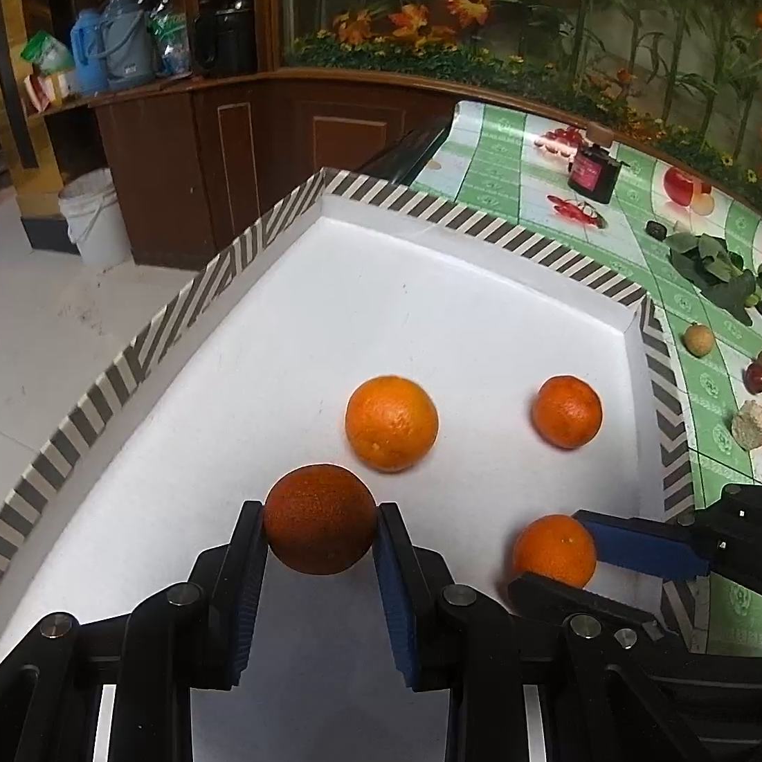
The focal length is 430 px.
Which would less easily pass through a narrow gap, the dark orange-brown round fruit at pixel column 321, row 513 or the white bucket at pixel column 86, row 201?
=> The white bucket
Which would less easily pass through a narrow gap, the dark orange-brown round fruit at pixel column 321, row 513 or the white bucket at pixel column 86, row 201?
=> The white bucket
